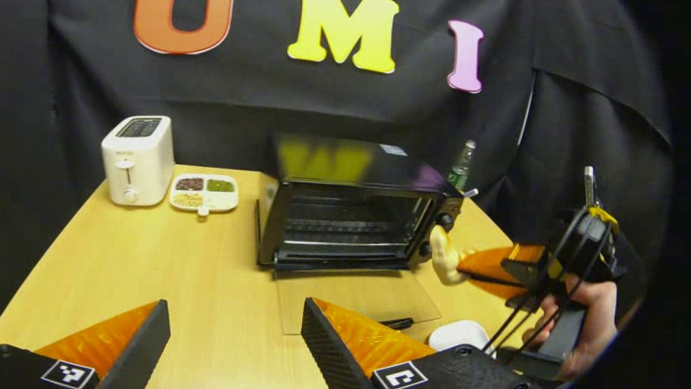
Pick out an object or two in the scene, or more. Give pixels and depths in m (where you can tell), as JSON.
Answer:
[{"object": "black electric oven", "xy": [346, 217], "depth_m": 0.562}, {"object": "white toaster", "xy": [137, 159], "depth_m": 0.432}, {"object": "divided snack dish", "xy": [203, 193], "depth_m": 0.588}, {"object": "croissant", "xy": [445, 257]}]

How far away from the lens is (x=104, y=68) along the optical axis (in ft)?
1.672

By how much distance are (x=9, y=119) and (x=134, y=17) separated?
1.407 ft

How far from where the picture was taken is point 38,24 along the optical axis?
287 millimetres

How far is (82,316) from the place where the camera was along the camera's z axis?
0.249 metres

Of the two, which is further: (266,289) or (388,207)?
(388,207)

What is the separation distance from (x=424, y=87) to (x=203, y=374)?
38.08 inches

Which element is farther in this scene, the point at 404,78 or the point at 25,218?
the point at 404,78

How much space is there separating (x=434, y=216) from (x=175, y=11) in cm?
77.9

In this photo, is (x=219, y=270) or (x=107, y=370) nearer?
(x=107, y=370)

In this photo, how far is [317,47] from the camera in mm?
736

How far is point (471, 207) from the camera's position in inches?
34.57

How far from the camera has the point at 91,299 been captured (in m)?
0.277

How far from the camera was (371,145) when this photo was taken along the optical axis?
59.6cm

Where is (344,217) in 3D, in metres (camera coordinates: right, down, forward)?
(-0.001, 0.048, 0.560)

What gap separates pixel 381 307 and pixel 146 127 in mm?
591

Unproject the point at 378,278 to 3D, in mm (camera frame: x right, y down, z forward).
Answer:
(67, 168, 528)

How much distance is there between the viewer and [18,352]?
0.122ft
